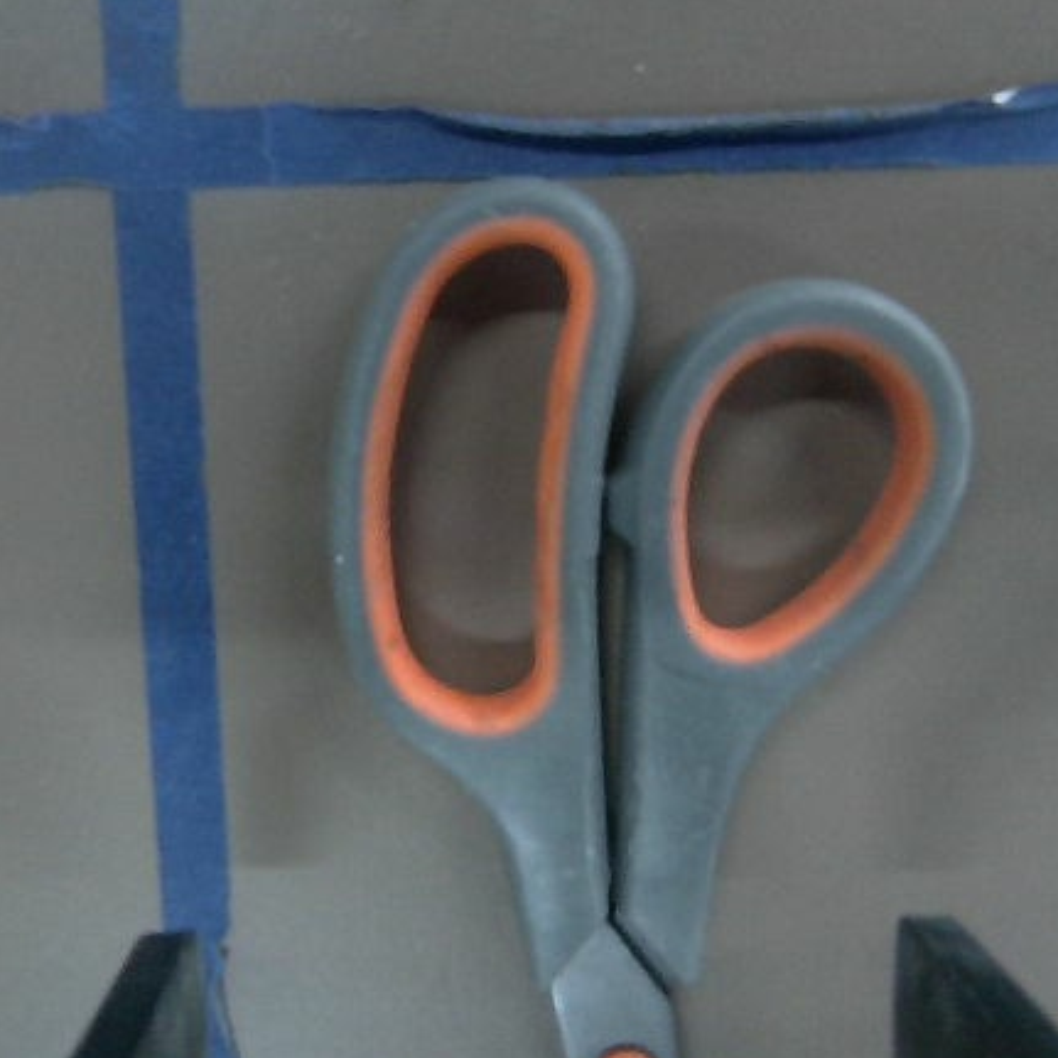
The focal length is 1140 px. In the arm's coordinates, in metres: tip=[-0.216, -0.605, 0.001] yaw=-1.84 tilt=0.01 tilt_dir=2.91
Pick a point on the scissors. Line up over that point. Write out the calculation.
Scissors: at (612, 772)
Where the gripper would land: (541, 954)
Error right in the picture: about 0.010 m
Error up in the picture: about 0.028 m
Picture right, in the arm's axes = (cos(yaw), sin(yaw)) = (cos(-1.84), sin(-1.84)) = (-0.266, -0.964)
Picture up, in the arm's axes = (-sin(yaw), cos(yaw)) = (0.964, -0.266)
Move = error right * picture right + error up * picture up = 0.010 * (-0.266, -0.964) + 0.028 * (0.964, -0.266) = (0.024, -0.017) m
Goal = tip + move = (-0.216, -0.605) + (0.024, -0.017) = (-0.192, -0.622) m
Distance to move = sqrt(0.024^2 + (-0.017)^2) = 0.029 m
Already lined up (within 0.02 m)? 0.029 >= 0.02, so no
